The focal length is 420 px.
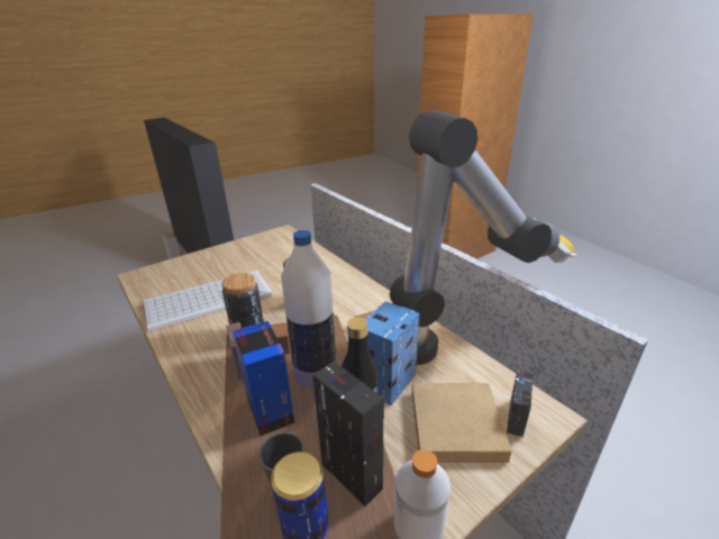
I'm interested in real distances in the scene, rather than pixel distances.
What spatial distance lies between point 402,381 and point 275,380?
24.5 centimetres

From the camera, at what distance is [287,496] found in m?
0.51

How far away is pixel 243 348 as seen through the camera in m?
0.67

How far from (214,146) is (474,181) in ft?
5.19

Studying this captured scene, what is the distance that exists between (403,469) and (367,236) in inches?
33.83

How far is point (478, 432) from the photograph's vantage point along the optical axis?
2.258 ft

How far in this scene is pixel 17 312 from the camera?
2165 mm

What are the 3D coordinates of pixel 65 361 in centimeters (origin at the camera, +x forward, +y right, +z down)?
(183.7, -128.7, 40.1)

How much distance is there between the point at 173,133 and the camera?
84.63 inches

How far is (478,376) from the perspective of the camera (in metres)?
0.84

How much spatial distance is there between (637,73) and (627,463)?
1967mm

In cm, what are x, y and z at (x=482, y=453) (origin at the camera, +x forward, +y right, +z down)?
(66.0, 19.4, 28.9)

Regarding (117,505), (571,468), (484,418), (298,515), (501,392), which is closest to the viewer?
(298,515)

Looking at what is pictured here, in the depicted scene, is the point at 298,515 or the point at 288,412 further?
the point at 288,412

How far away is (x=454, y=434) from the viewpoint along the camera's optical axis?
68.7cm

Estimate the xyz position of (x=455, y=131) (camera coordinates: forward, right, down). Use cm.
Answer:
(65.4, 15.0, -21.5)

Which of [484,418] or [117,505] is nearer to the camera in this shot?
[484,418]

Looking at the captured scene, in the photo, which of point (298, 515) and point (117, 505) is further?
point (117, 505)

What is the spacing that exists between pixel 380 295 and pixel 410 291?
0.961 feet

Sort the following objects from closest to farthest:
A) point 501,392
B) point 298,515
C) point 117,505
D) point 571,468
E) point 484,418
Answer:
point 298,515, point 484,418, point 501,392, point 571,468, point 117,505

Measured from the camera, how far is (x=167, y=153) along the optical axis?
7.412 ft

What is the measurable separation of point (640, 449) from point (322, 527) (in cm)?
131.9

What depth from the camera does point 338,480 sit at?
64.7 cm
